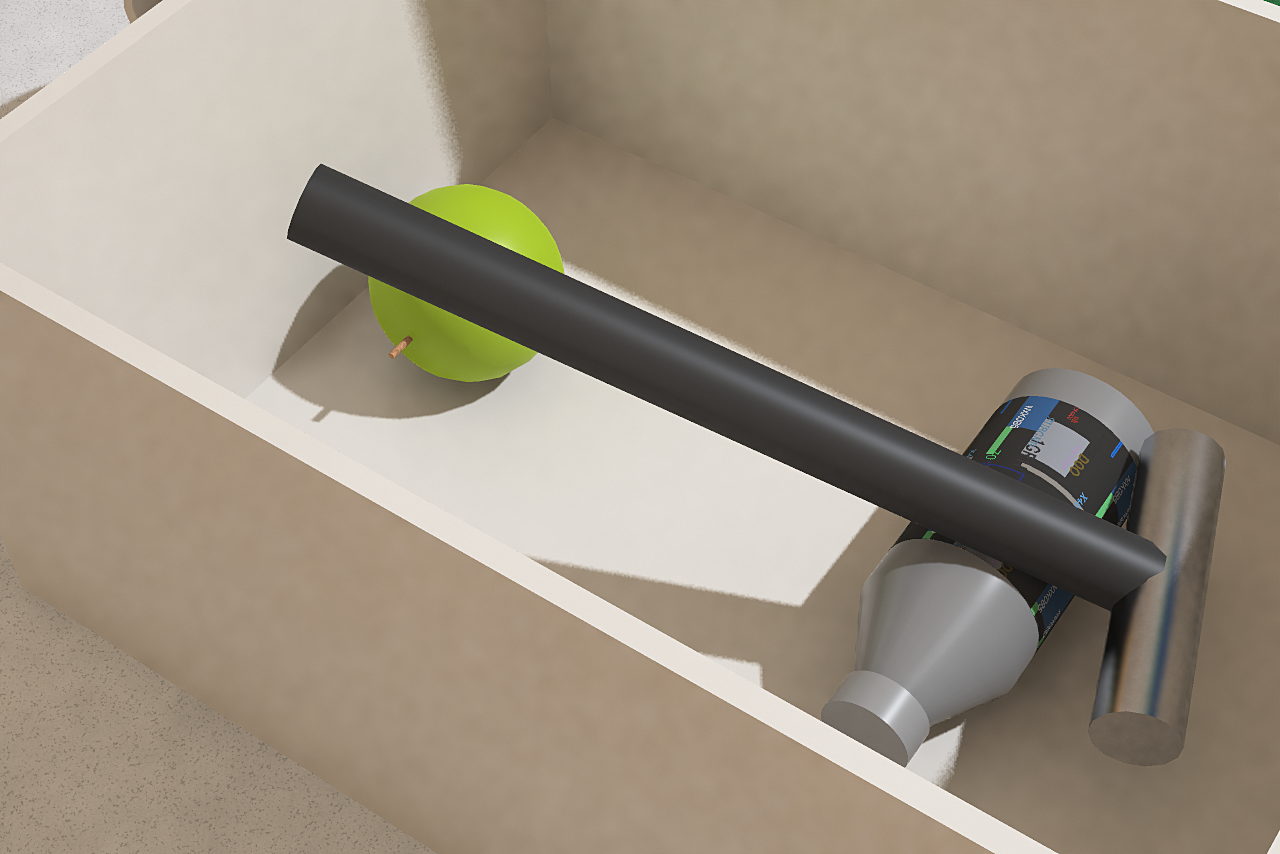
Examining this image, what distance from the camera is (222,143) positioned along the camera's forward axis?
651 mm

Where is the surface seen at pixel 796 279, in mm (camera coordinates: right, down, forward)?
(60, -56, 763)

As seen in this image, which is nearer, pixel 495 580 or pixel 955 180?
pixel 495 580

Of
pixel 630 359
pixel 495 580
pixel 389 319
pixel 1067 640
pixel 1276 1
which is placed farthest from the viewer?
pixel 1276 1

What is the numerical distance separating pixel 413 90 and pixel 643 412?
0.145 meters

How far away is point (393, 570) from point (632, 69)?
1.103ft

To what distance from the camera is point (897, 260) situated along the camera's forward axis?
0.760 m

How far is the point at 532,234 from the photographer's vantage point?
694mm

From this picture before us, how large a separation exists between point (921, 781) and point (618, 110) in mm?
429

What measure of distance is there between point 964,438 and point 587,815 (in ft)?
0.807

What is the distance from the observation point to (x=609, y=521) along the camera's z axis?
687 millimetres

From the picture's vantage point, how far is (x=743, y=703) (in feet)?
1.444

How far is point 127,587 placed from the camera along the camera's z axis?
2.022 ft

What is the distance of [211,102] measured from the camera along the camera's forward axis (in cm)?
63.8

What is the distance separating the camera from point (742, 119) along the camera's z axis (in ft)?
2.493

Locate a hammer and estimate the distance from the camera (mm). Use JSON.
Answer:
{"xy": [839, 447], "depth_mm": 590}

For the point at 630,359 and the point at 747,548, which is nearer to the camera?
the point at 630,359

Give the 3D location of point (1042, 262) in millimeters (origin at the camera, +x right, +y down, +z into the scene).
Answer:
(144, -59, 716)
